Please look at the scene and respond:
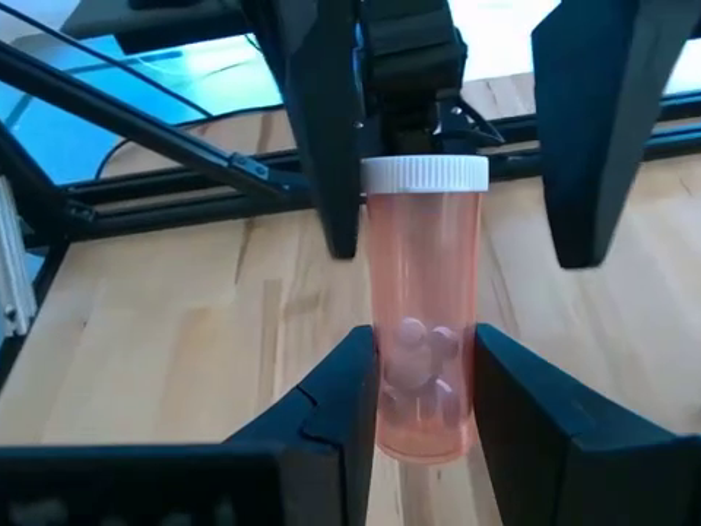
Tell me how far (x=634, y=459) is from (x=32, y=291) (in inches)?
19.96

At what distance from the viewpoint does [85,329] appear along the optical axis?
417 mm

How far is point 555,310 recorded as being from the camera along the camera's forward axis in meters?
0.351

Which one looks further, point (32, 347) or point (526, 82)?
point (526, 82)

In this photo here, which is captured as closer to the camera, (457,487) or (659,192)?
(457,487)

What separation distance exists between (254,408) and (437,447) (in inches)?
10.23

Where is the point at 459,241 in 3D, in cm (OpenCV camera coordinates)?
(2.4, -0.5, 10.1)

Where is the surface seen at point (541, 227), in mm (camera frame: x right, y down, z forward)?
(167, -31, 404)

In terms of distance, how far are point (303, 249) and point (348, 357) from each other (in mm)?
352

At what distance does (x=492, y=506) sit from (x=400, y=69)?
12.15 inches

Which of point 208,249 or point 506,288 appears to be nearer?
point 506,288

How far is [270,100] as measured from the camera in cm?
60.2

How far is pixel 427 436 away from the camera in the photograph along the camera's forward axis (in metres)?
0.107

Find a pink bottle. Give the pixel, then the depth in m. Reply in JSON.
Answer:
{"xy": [421, 298], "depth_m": 0.103}

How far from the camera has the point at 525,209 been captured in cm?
42.0

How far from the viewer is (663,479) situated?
0.137ft

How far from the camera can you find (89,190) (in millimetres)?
509

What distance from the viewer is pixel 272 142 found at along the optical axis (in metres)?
0.545
